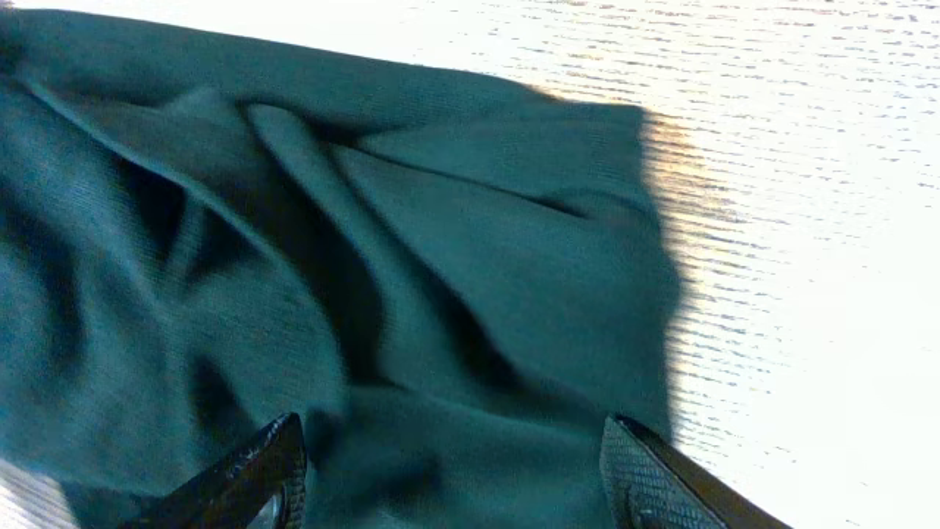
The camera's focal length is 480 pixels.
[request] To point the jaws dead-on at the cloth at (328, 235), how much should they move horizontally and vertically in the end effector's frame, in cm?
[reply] Shift 3.9 cm left and 2.2 cm up.
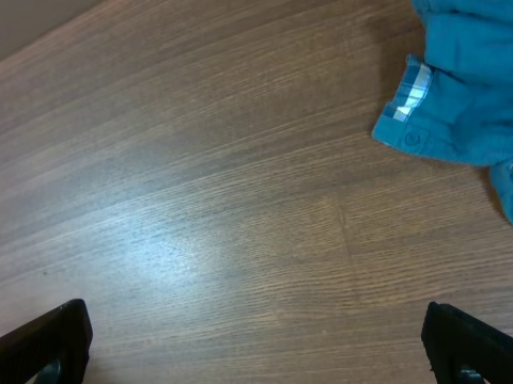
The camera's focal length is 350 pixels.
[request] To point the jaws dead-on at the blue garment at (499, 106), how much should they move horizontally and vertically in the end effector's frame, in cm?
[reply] Shift 16.5 cm right and 2.5 cm up.
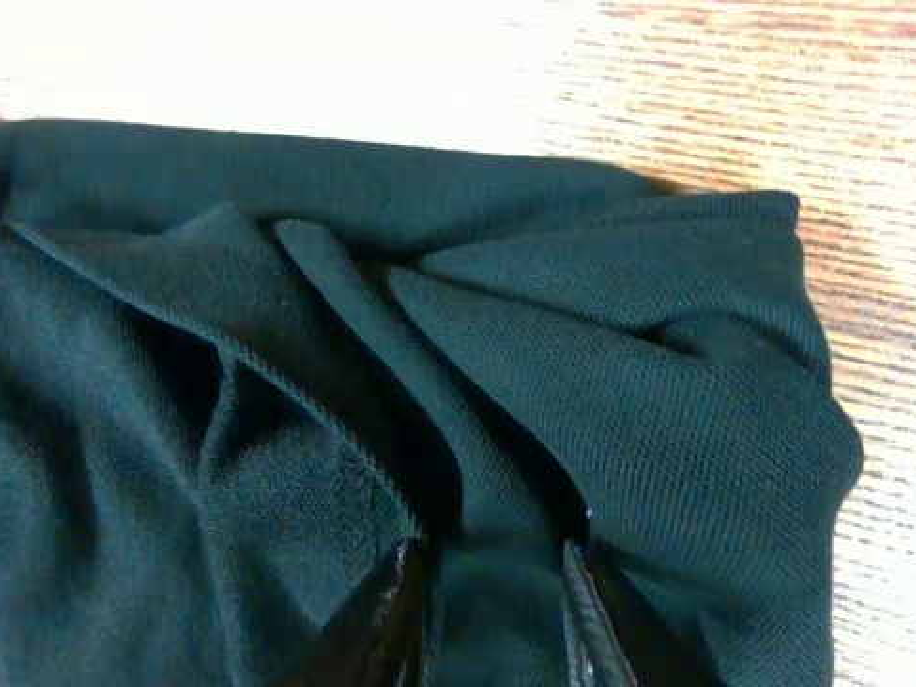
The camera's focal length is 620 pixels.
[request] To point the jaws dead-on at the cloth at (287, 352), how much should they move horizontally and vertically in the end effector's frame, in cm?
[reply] Shift 3.7 cm left and 2.6 cm up.
